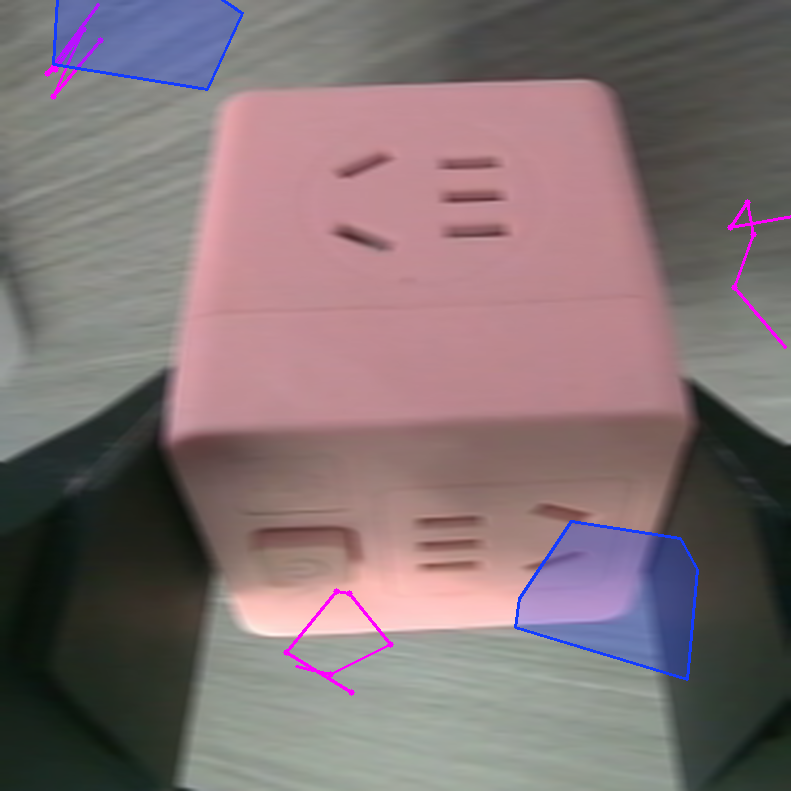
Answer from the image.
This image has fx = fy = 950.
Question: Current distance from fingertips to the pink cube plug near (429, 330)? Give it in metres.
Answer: 0.043 m

